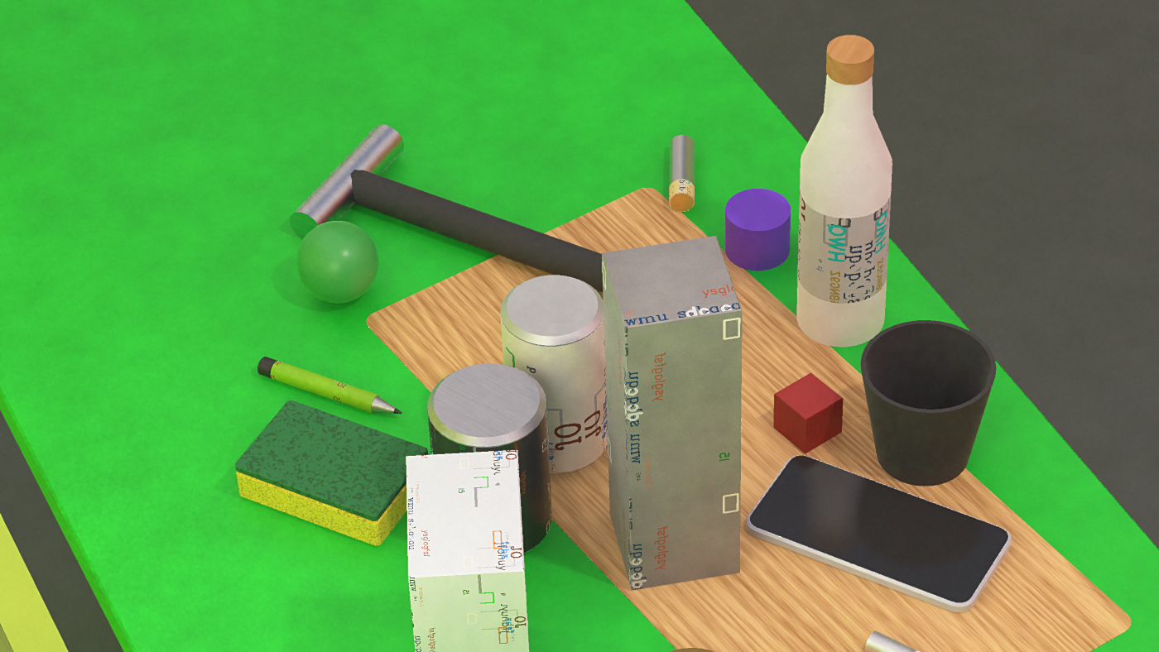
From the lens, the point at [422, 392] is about 2.2 m away.
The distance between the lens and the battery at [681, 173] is 2.3 m.
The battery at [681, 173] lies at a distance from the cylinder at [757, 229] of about 0.1 m.
